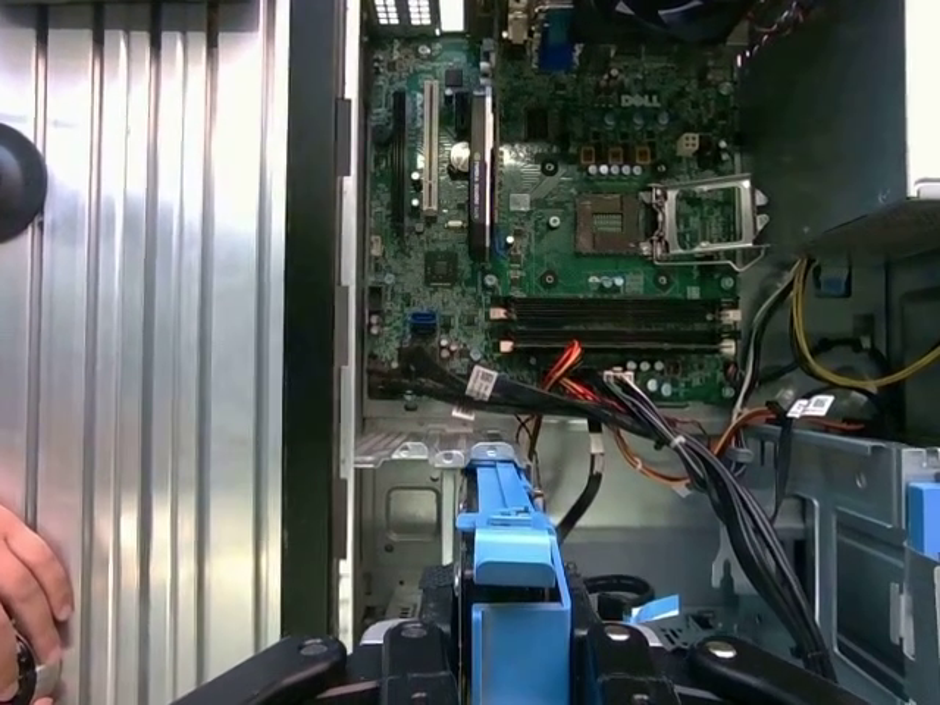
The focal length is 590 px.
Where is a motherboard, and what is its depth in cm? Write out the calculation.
Pixel: (555, 194)
Opposite edges: (370, 214), (753, 227)
Span in the image = √((753 − 370)² + (227 − 214)²) = 383 px
Real span ≈ 24.4 cm
Depth = focal length × real span / span in the image = 590 × 24.4 / 383 = 37.6 cm
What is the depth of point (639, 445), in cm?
39.5
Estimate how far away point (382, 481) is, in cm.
39.3
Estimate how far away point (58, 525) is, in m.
0.396
